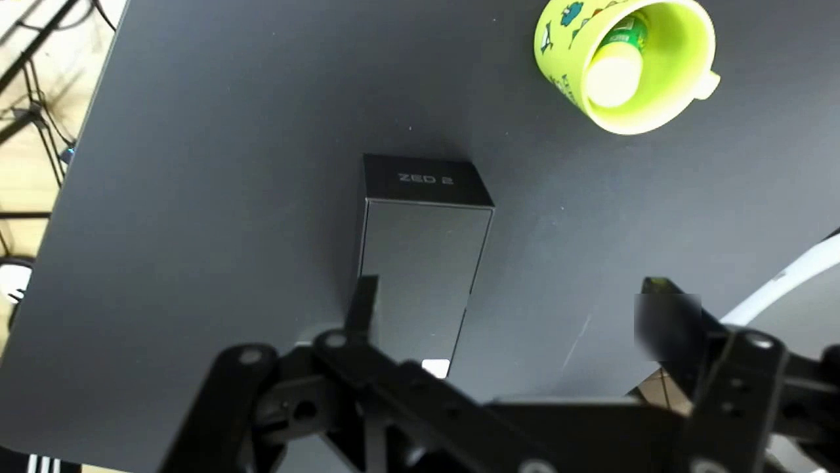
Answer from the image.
Operator: If you stood beside the camera facing the same way as the lens, which side is the cup on, left or right?
Robot: right
Operator: Pushing the pale yellow cap at (613, 73) from its left side in the image, would it travel toward the edge or the middle of the photo?
Robot: the edge
Operator: To slide the cup away from the centre of the photo, which side of it should you push on, left or right?
Robot: left
